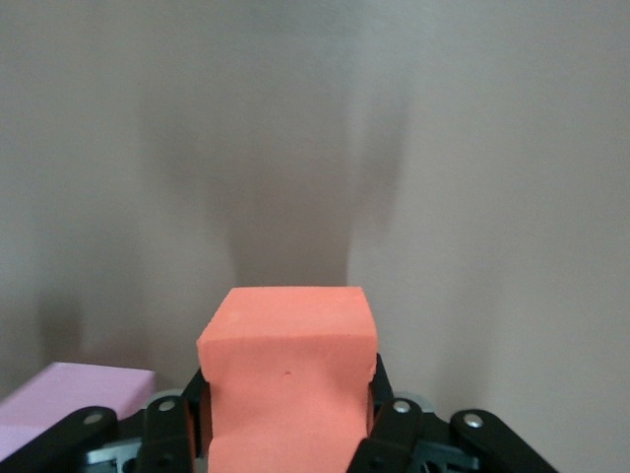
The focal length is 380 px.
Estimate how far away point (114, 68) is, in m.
0.207
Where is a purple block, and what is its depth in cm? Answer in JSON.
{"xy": [64, 388], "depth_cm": 21.7}
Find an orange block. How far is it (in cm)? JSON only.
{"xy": [287, 354], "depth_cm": 12.7}
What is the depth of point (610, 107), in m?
0.212
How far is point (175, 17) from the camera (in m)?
0.202
